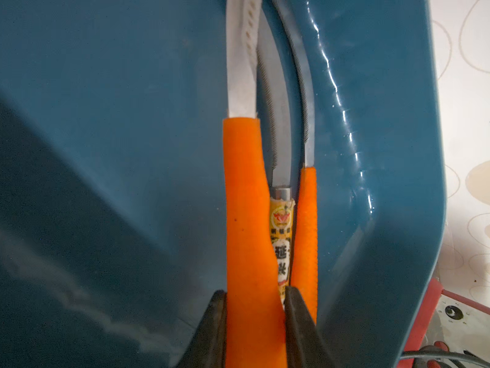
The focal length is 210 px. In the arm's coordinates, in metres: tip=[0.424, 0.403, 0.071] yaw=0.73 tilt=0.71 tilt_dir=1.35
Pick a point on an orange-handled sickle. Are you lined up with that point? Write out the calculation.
Orange-handled sickle: at (255, 318)
Where the gripper would land if lowered straight down: (216, 261)
Gap right in the picture: about -0.012 m (measured in the arm's xy plane; from this camera angle, the point appears right of the landing spot)
Gap up in the picture: about 0.005 m (measured in the arm's xy plane; from this camera angle, the point appears below the landing spot)
Picture right, in the arm's axes = (cos(yaw), sin(yaw)) = (cos(0.73), sin(0.73)) = (0.745, 0.667)
Picture up, in the arm's axes = (-sin(yaw), cos(yaw)) = (-0.667, 0.745)
Move = gap right * picture right + gap up * picture up = -0.012 * (0.745, 0.667) + 0.005 * (-0.667, 0.745) = (-0.012, -0.004) m
Goal = tip + move = (0.424, 0.403) + (-0.012, -0.004) = (0.412, 0.399) m
Distance to move = sqrt((-0.012)^2 + (-0.004)^2) = 0.013 m
Lined up (within 0.02 m)? 0.013 < 0.02, so yes
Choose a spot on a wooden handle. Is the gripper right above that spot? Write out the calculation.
Wooden handle: at (304, 266)
Where the gripper would land if lowered straight down: (216, 261)
Gap right in the picture: about 0.070 m
Gap up in the picture: about -0.017 m
Picture right, in the arm's axes = (cos(yaw), sin(yaw)) = (cos(0.73), sin(0.73)) = (0.745, 0.667)
Picture up, in the arm's axes = (-sin(yaw), cos(yaw)) = (-0.667, 0.745)
Move = gap right * picture right + gap up * picture up = 0.070 * (0.745, 0.667) + (-0.017) * (-0.667, 0.745) = (0.063, 0.034) m
Goal = tip + move = (0.424, 0.403) + (0.063, 0.034) = (0.487, 0.437) m
Distance to move = sqrt(0.063^2 + 0.034^2) = 0.072 m
Lined up (within 0.02 m)? 0.072 >= 0.02, so no
